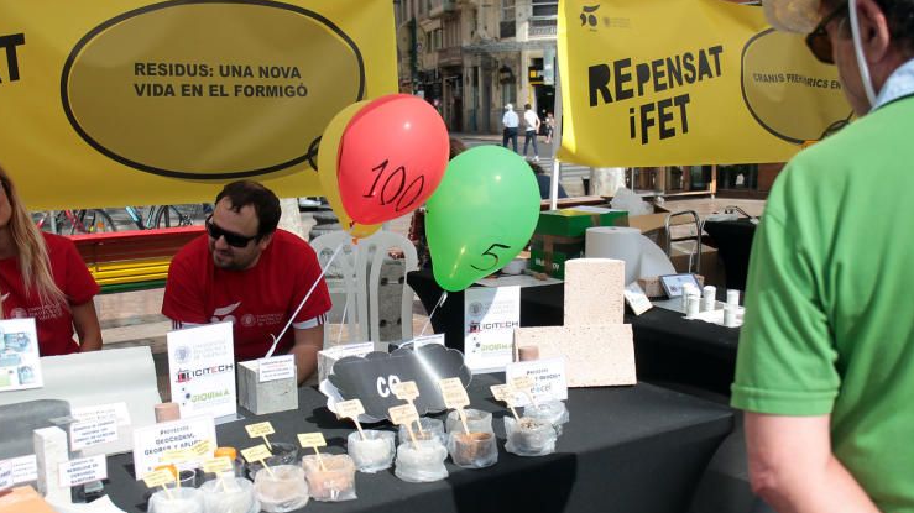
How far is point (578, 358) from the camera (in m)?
2.338
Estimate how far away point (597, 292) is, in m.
2.395
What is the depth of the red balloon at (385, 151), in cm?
235.7
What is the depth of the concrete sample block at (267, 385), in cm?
218.6
